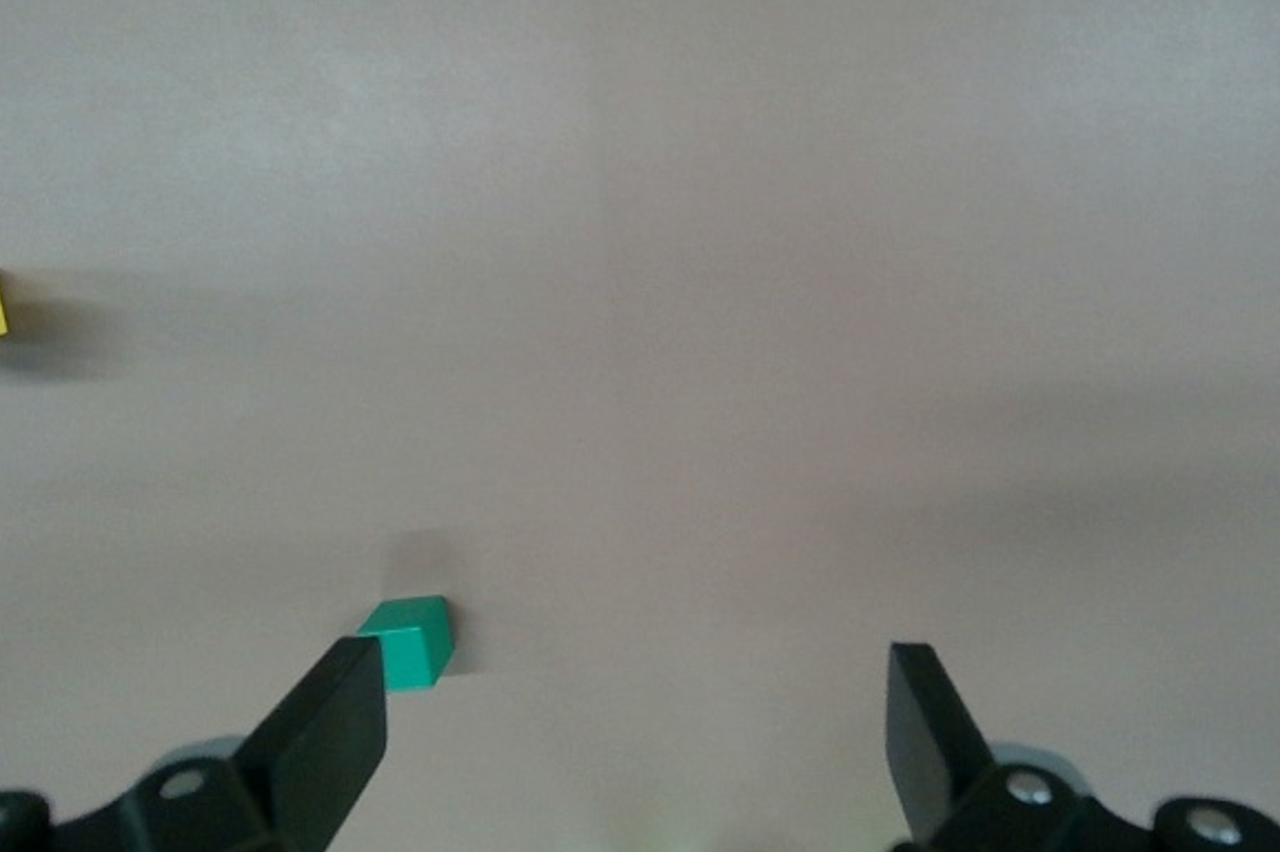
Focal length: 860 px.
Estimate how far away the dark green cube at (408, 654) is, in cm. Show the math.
True span ≈ 6.7 cm
Endpoints: (400, 599), (414, 691)
Apparent span = sqrt((414 - 400)^2 + (691 - 599)^2) = 93 px
Distance from the camera = focal length * true span / apparent span = 860 * 6.7 / 93 = 62.0 cm
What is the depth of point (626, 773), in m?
0.671
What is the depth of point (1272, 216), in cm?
58.9
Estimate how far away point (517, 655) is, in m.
0.655
